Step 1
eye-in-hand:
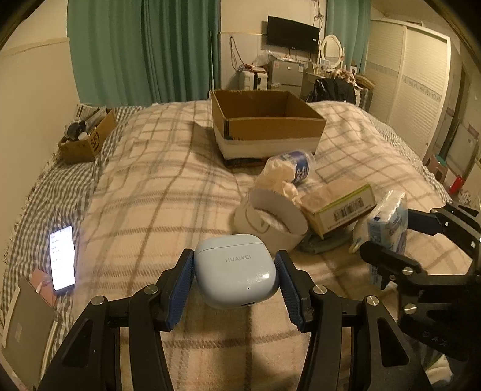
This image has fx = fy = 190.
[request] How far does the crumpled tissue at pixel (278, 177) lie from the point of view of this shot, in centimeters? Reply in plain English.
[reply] That's 27.7 centimetres.
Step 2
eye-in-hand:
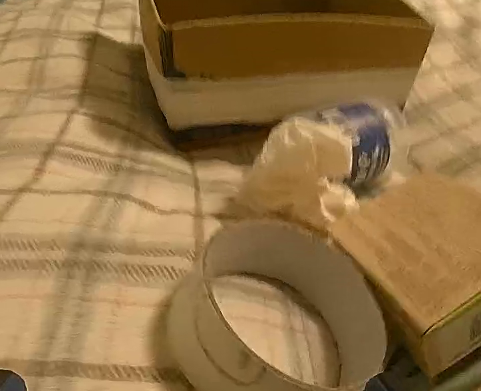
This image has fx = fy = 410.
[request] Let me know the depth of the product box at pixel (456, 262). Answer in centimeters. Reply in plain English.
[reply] It's about 14.2 centimetres away.
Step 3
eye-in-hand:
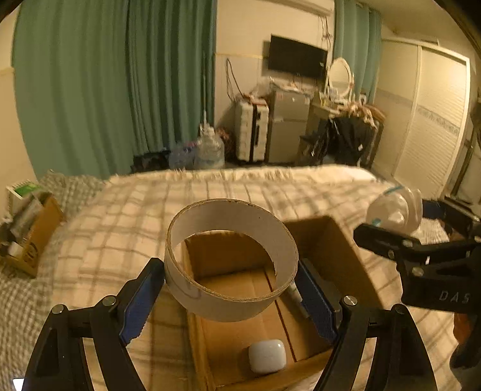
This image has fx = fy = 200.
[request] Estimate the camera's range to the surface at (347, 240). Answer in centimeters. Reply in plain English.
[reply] Maybe 24.0 centimetres.
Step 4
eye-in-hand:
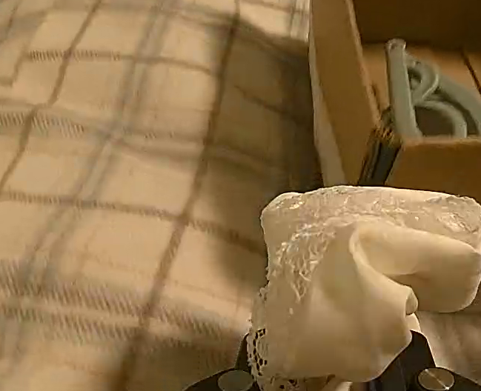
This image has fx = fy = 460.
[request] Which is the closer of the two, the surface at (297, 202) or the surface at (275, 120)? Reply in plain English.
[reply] That's the surface at (297, 202).
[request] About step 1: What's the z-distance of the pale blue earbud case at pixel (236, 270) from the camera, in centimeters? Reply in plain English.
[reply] Somewhere near 9.3 centimetres.
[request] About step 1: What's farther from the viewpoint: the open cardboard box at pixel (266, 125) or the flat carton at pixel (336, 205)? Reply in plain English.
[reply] The open cardboard box, it's more distant.
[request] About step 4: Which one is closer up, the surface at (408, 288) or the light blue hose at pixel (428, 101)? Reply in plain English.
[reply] The surface at (408, 288), by the look of it.
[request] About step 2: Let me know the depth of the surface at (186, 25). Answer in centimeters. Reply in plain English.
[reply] 23.6 centimetres, roughly.
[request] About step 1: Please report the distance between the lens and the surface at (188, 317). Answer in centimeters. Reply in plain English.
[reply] Somewhere near 10.5 centimetres.
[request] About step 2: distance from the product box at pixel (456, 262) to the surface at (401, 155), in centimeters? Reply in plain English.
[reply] 16.9 centimetres or so.
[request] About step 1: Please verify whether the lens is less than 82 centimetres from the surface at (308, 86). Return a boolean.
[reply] false
